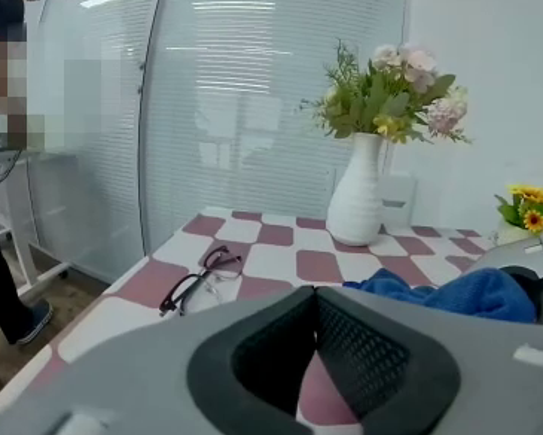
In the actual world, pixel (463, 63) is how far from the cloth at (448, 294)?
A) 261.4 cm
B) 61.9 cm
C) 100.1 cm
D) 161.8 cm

C

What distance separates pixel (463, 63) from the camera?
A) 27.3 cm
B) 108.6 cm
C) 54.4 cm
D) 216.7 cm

C

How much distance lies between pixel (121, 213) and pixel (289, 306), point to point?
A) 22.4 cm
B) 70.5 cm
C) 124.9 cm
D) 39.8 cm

C

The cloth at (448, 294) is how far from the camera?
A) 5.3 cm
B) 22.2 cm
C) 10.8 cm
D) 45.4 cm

C

